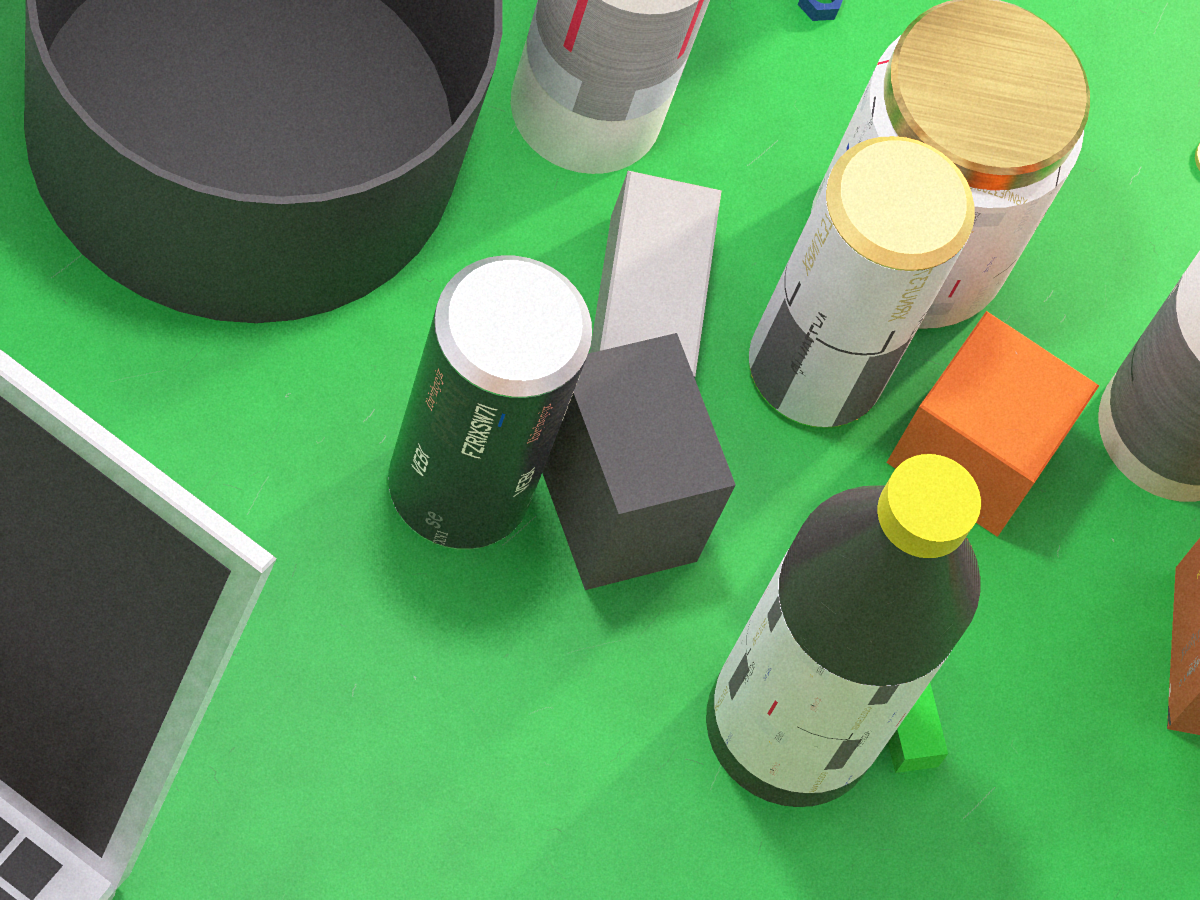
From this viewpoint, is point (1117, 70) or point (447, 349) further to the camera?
point (1117, 70)

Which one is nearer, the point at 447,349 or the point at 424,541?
the point at 447,349

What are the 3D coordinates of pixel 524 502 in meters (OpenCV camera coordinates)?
(-0.027, 0.019, 1.271)

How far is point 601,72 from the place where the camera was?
1304 mm

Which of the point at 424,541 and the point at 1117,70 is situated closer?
the point at 424,541

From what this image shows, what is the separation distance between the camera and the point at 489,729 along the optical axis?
1263mm

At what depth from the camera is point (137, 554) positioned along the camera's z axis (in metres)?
1.096

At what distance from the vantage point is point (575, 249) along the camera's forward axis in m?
1.354

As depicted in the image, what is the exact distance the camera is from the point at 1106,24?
4.734 feet

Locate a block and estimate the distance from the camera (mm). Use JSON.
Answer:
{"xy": [656, 264], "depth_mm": 1314}

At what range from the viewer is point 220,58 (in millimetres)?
1357

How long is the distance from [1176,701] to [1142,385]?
117 mm

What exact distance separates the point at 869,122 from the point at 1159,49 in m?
0.207

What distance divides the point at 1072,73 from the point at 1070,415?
0.410 feet

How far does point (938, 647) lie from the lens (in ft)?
3.780

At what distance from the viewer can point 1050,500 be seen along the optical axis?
1344 millimetres

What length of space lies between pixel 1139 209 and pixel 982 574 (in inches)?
7.02

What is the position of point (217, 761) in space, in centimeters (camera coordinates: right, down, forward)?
(-13.3, 10.9, 124.0)
